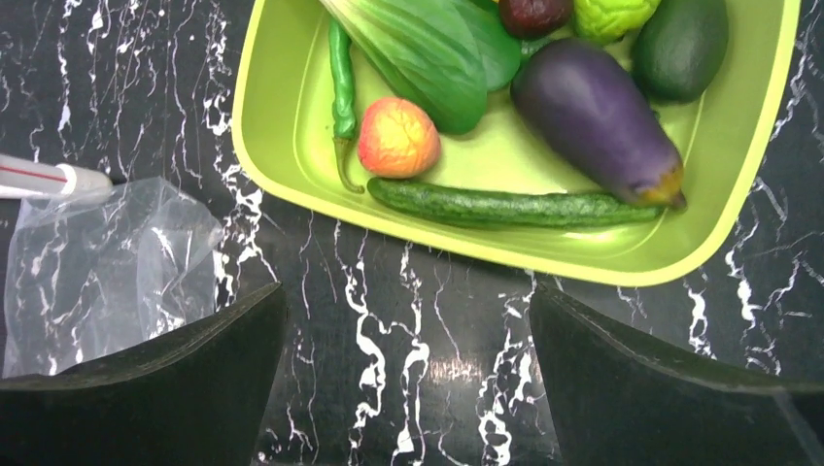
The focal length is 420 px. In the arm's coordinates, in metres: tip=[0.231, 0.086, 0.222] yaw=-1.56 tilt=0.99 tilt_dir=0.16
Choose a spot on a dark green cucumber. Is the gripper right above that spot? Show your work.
Dark green cucumber: pixel (453, 206)
Spot straight below the gripper: (464, 282)
Offset right in the image ≈ -0.003 m
Offset up in the image ≈ 0.061 m
Image right, in the arm's axes = (cos(yaw), sin(yaw)) = (cos(-1.56), sin(-1.56)) = (0.011, -1.000)
Image up, in the arm's axes = (-sin(yaw), cos(yaw)) = (1.000, 0.011)
Move = offset right × image right + offset up × image up = -0.003 × (0.011, -1.000) + 0.061 × (1.000, 0.011) = (0.061, 0.004) m
New position = tip + move = (0.231, 0.086) + (0.061, 0.004) = (0.292, 0.090) m
Length of the move = √(0.061² + 0.004²) = 0.061 m
Lined up (within 0.02 m)? 0.061 ≥ 0.02, so no
